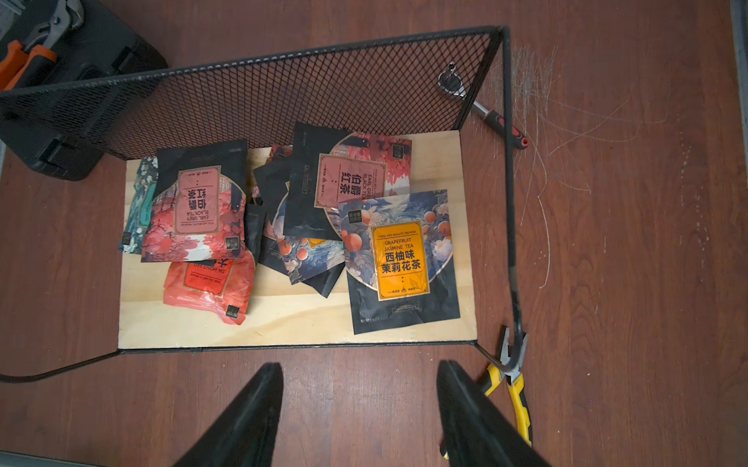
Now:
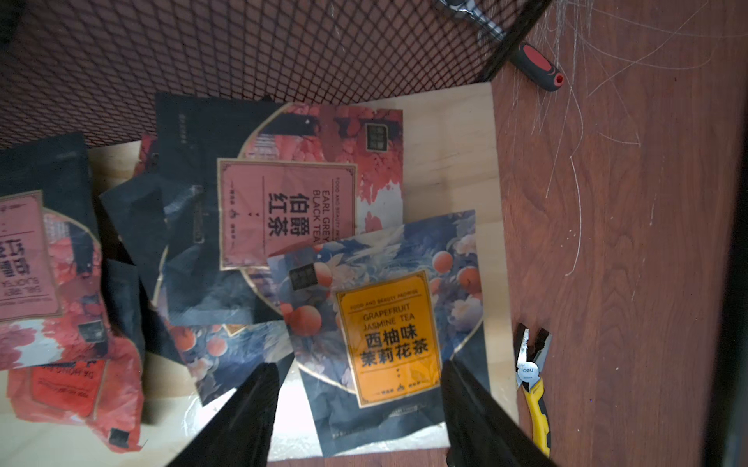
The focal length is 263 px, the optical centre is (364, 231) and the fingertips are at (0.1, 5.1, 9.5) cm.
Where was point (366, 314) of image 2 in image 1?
[386, 241]
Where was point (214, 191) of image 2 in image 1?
[315, 168]
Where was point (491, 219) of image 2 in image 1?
[458, 200]
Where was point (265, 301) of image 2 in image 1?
[334, 228]
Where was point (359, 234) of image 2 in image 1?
[385, 197]
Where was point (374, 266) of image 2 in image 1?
[392, 214]
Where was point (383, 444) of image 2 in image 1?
[391, 333]
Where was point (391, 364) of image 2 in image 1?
[399, 273]
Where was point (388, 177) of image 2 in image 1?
[402, 172]
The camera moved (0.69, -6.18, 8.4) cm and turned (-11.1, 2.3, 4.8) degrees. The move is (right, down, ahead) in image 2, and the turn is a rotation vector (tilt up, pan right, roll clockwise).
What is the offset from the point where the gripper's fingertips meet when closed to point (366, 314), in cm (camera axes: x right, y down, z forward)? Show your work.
Same point in image 1: (386, 241)
Lens distortion: small
Without the rotation = (386, 241) rotated by (11.1, -2.3, -4.8) degrees = (374, 188)
Disparity in y = 188 - 314 = -126 px
Pixels from centre = 188 - 231 = -43 px
Depth = (focal length * move down - pixels from centre * move ahead) / disparity = (263 * (-6.18) - (-43) * 8.4) / (-126) = (-1625.34 - (-361.2)) / (-126) = -1264.14 / (-126) = 10.0 cm
Right of the camera ~ 0.1 cm
Down from the camera ~ 3.0 cm
From the fingertips = (right, down, depth) - fingertips = (0.1, 3.0, 10.0) - (0.1, 5.1, 9.5) = (0.0, -2.1, 0.5) cm
Between the fingers? maybe
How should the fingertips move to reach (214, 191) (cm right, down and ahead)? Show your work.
Same point in image 1: (315, 168)
Lens distortion: small
Without the rotation = (315, 168) rotated by (11.1, -2.3, -4.8) degrees = (292, 115)
Disparity in x = 292 - 214 = 78 px
Pixels from centre = 292 - 364 = -72 px
Depth = (focal length * move right - pixels from centre * move ahead) / disparity = (263 * 0.69 - (-72) * 8.4) / 78 = (181.47 - (-604.8)) / 78 = 786.27 / 78 = 10.1 cm
Right of the camera = (x - centre x) * depth / focal length = (214 - 364) * 10.1 / 263 = -5.8 cm
Down from the camera = (y - centre y) * depth / focal length = (191 - 231) * 10.1 / 263 = -1.5 cm
From the fingertips = (right, down, depth) - fingertips = (-5.8, -1.5, 10.1) - (0.1, 5.1, 9.5) = (-5.9, -6.6, 0.6) cm
Between the fingers? no
